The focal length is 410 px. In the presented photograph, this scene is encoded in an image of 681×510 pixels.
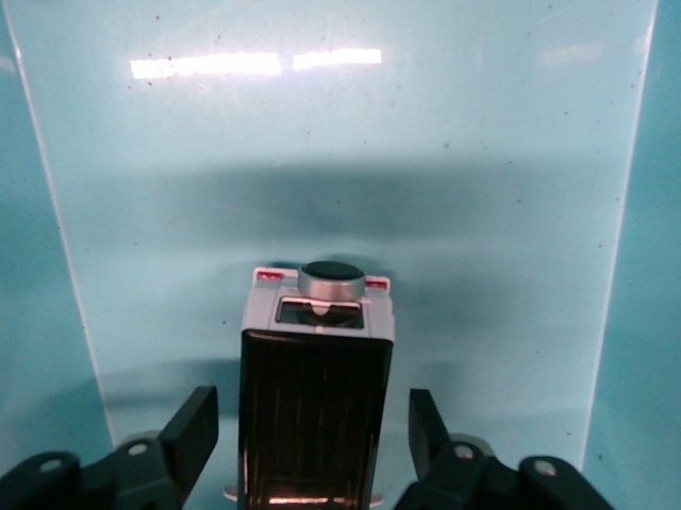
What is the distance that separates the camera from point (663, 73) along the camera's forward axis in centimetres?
14.2

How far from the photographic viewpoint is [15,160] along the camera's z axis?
134mm

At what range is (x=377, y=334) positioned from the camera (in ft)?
0.39

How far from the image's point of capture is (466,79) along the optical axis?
145mm

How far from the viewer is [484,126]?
0.15m

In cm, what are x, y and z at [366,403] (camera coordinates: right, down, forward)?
(0.7, 4.3, 12.1)

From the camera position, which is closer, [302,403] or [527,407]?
[302,403]

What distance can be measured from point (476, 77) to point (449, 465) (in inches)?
4.96

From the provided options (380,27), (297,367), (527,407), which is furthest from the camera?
(527,407)

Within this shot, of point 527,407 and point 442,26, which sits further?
point 527,407

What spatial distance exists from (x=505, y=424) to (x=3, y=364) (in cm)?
19.5

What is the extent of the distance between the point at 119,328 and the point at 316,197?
0.10 m

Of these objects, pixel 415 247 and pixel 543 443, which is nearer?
pixel 415 247

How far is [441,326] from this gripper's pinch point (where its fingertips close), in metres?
0.06

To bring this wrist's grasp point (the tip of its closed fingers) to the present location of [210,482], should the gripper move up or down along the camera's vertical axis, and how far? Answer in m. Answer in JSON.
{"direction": "down", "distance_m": 0.045}

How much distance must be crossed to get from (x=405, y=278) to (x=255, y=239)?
61mm

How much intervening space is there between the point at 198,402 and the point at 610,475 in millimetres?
178

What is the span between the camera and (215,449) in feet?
0.60

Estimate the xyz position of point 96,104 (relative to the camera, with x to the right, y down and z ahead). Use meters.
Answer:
(-0.086, -0.053, 0.142)

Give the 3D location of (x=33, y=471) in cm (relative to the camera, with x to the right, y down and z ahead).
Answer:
(-7.5, 5.2, 10.0)

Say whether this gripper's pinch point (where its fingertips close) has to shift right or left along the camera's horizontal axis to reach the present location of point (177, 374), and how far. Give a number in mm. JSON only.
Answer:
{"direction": "left", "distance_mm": 59}

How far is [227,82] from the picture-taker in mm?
142

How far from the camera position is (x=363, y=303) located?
0.13m

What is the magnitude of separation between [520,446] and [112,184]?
209mm

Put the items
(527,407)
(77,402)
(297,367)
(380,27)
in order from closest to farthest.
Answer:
1. (297,367)
2. (380,27)
3. (77,402)
4. (527,407)

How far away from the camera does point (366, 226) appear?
0.521ft

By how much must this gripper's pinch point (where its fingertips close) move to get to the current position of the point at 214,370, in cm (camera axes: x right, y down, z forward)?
(-4.3, -1.2, 0.9)
